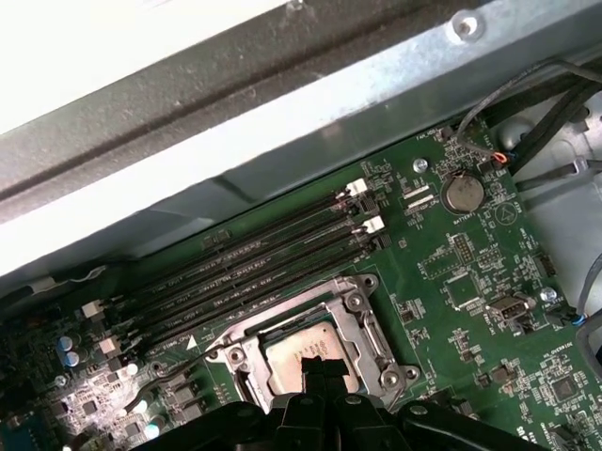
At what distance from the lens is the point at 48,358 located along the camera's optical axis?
0.666 feet

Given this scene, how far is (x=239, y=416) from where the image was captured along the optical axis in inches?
4.09

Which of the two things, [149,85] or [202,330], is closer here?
[149,85]

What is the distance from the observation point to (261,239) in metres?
0.202

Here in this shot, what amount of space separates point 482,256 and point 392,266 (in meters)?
0.050

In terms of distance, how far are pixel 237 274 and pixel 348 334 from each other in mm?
67

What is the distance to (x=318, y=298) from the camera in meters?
0.202

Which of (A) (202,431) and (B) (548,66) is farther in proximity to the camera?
(B) (548,66)

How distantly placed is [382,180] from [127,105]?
0.547 ft

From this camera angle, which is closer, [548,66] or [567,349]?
[548,66]

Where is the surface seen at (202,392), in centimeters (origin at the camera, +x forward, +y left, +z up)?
(20.3, 5.4, -8.9)

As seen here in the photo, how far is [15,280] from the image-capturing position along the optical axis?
5.61 inches

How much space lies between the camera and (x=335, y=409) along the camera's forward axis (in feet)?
0.360

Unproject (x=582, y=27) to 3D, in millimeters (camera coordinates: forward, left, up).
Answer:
(136, -104, 75)

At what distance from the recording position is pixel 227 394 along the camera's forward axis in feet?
0.668

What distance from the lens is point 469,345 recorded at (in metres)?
0.204

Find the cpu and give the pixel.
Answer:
(295, 352)

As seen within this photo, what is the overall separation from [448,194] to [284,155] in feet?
0.385
